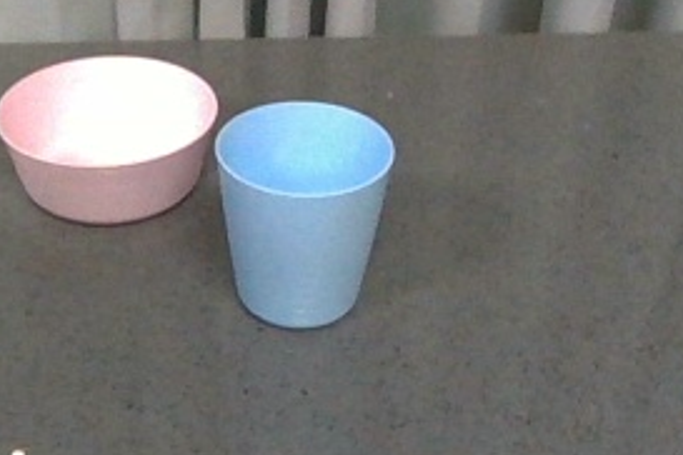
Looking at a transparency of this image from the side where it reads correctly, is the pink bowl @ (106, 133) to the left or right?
Left.
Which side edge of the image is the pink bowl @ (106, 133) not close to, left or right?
Right.
